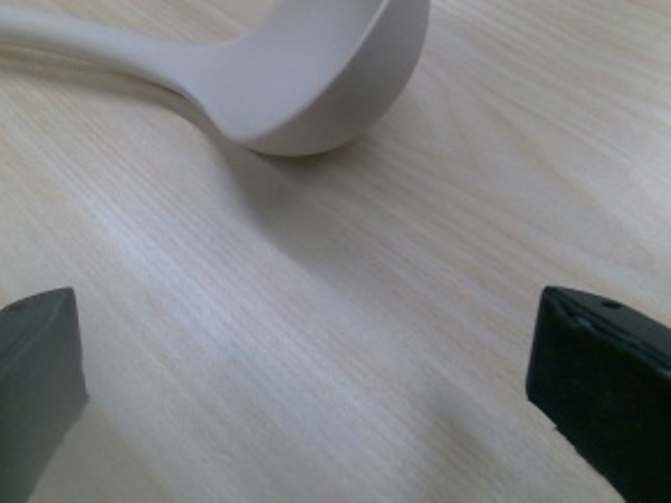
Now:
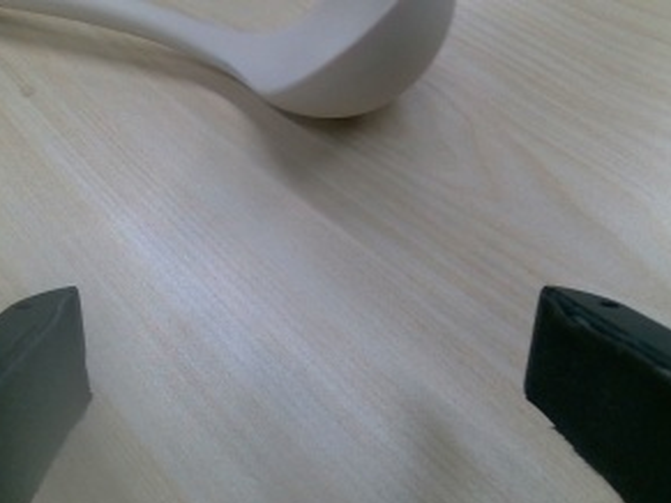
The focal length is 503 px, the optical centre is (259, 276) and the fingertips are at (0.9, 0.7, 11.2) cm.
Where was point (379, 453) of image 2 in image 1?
[382, 447]
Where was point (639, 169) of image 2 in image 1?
[618, 132]
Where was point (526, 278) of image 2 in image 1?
[509, 245]
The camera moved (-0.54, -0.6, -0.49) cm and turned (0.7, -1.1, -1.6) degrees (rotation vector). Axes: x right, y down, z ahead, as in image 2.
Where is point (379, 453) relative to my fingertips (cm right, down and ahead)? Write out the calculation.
Same point in image 1: (382, 447)
Lens distortion: small
With the camera's turn undone = (382, 447) rotated by (-0.7, 1.1, 1.6) degrees = (388, 458)
Shift in x = 388 − 379 = 9 px, too small to triangulate
Depth by eye ≈ 12.4 cm
Right of the camera = (x − centre x) × depth / focal length = (379 − 259) × 12.4 / 503 = 3.0 cm
Down from the camera = (y − centre y) × depth / focal length = (453 − 276) × 12.4 / 503 = 4.4 cm
Offset = (right, down, depth) − fingertips = (3.0, 4.4, 12.4) − (0.9, 0.7, 11.2) = (2.1, 3.7, 1.2) cm
Between the fingers? no
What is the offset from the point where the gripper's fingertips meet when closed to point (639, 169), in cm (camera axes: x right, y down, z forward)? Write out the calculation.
Same point in image 1: (618, 132)
Lens distortion: small
With the camera's turn undone = (618, 132) rotated by (-0.7, 1.1, 1.6) degrees = (635, 147)
Shift in y = 147 − 169 = -22 px
Pixels from centre = 147 − 276 = -129 px
Depth = (focal length × move down − pixels from centre × move ahead) / shift = (503 × (-0.6) − (-129) × (-0.49)) / (-22) = (-301.8 − 63.21) / (-22) = -365.01 / (-22) = 16.6 cm
Right of the camera ≈ 12.7 cm
Down from the camera ≈ -3.6 cm
Offset = (right, down, depth) − fingertips = (12.7, -3.6, 16.6) − (0.9, 0.7, 11.2) = (11.8, -4.3, 5.4) cm
Between the fingers? no
